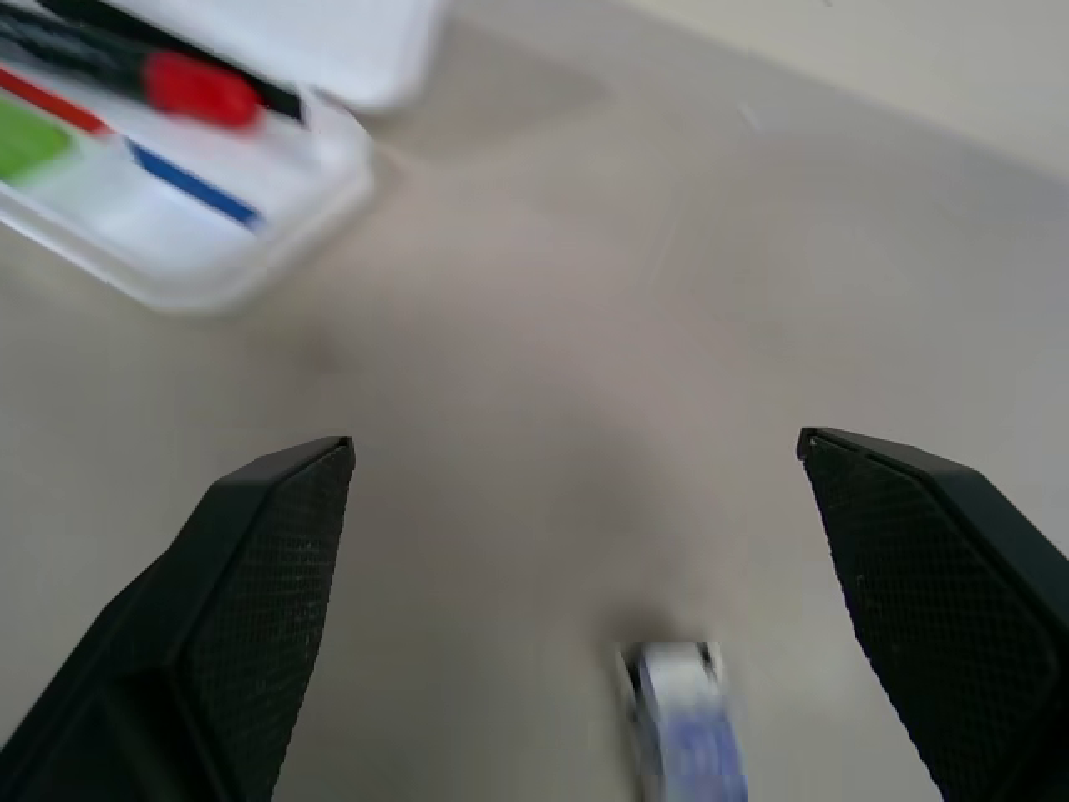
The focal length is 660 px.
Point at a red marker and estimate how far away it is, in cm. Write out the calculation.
Location: (176, 84)
Endpoints: (120, 92), (134, 42)
Apparent size = √((134 − 120)² + (92 − 42)²) = 52 px
Real size ≈ 1.9 cm
Depth = focal length × real size / apparent size = 660 × 1.9 / 52 = 24.1 cm
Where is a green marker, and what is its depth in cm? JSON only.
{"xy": [30, 141], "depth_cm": 21.2}
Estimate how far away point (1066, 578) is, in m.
0.06
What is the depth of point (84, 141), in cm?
21.7
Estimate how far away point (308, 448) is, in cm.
9.1
